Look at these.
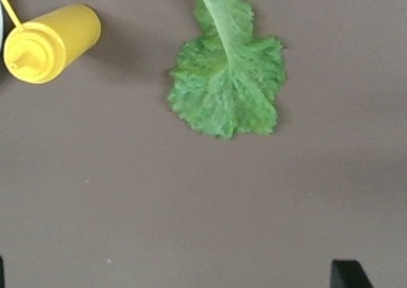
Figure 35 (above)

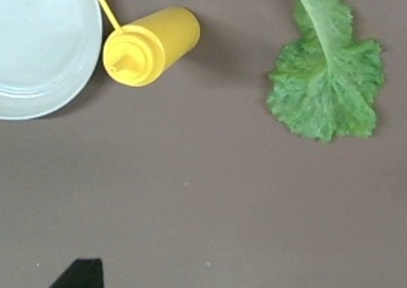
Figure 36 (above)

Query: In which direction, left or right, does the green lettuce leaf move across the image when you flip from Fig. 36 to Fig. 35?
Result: left
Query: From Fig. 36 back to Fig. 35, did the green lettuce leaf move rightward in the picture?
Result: no
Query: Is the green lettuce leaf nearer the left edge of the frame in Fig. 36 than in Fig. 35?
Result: no
